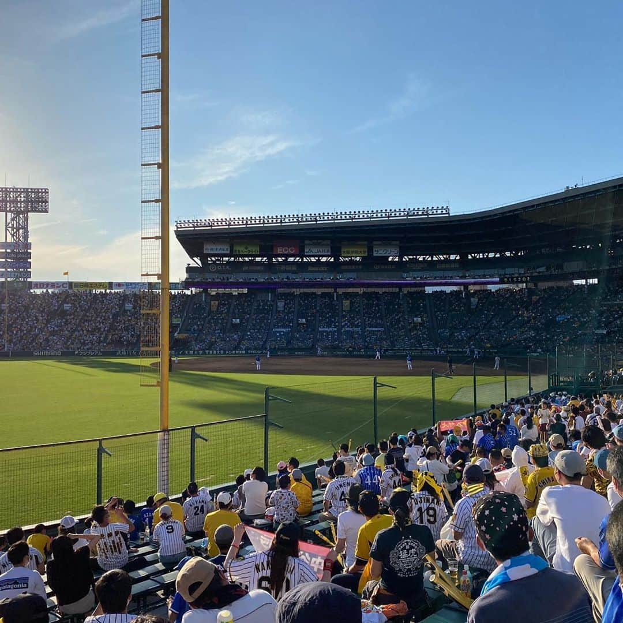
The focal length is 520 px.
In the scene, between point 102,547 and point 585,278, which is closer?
point 102,547

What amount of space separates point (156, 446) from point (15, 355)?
54867 mm

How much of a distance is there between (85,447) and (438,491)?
43.4 ft

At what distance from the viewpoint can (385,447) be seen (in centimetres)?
1062

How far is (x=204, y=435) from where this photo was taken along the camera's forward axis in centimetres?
1750

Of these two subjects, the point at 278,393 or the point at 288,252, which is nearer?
the point at 278,393

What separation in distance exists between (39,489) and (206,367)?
110 feet

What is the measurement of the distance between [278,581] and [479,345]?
54948mm

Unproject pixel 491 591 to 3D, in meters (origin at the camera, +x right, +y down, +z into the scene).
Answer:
(0.85, 1.33, 2.46)

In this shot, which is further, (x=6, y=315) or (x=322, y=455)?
(x=6, y=315)

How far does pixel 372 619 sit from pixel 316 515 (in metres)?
5.49

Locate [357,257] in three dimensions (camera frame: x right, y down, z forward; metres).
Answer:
(5.92, -7.00, 67.00)

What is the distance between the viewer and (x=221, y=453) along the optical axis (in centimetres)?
1524

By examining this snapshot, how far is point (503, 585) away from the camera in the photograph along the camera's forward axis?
8.14ft

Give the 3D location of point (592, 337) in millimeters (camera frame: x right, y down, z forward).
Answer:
(25541, 2362, 47219)

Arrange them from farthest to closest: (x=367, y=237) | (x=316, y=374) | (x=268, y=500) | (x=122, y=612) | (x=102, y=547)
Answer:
(x=367, y=237) → (x=316, y=374) → (x=268, y=500) → (x=102, y=547) → (x=122, y=612)

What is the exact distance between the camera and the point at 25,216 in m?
79.6

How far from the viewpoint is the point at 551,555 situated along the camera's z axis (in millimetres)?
4023

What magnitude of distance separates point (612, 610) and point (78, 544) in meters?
6.10

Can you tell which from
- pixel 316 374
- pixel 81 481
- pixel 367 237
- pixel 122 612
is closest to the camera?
pixel 122 612

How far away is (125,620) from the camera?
11.1 feet

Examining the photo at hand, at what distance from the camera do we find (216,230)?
63.2 meters

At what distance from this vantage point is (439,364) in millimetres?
45625
